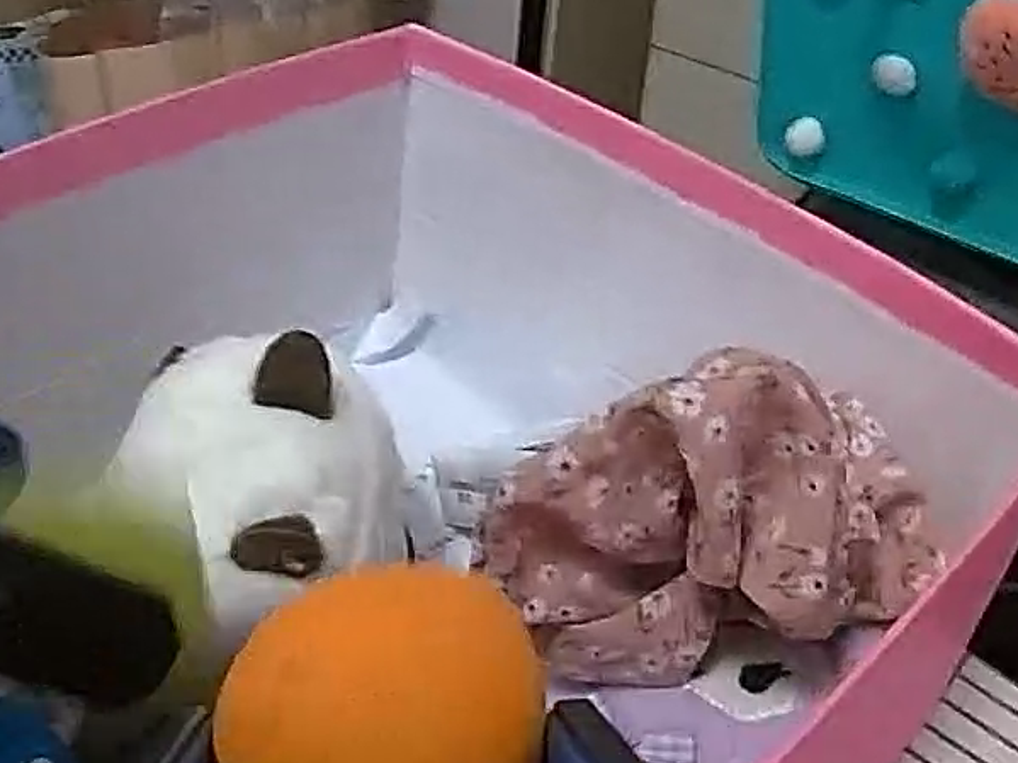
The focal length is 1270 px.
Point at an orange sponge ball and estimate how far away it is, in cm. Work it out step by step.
Location: (383, 711)
Endpoints: (214, 731), (541, 731)
Span in pixels = 541 − 214 = 327 px
True span ≈ 3.6 cm
Depth = focal length × true span ÷ span in pixels = 1270 × 3.6 ÷ 327 = 14.0 cm
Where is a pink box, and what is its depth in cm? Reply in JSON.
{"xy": [561, 259], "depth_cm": 33.0}
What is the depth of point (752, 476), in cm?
22.1
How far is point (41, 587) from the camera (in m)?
0.149
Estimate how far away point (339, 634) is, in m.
0.135
